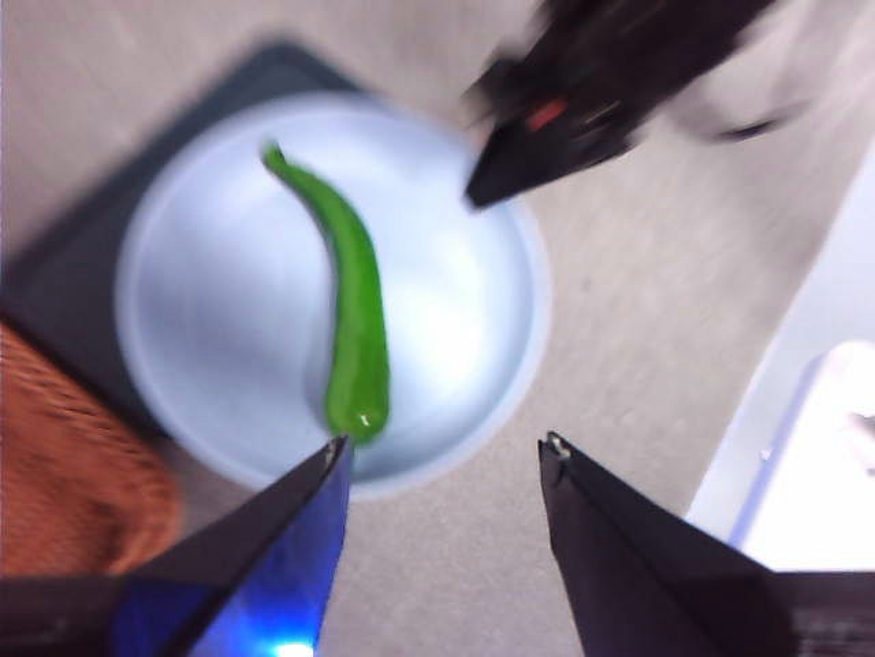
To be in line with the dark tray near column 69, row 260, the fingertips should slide 23 cm to the left.
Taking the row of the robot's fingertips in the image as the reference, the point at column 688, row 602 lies below it.
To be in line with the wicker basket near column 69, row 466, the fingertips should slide 20 cm to the left.
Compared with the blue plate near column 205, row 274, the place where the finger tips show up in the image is lower.
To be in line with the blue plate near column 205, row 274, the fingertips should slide 14 cm to the left.
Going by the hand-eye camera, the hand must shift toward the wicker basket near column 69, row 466 down.
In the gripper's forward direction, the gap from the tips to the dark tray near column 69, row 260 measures 26 cm.
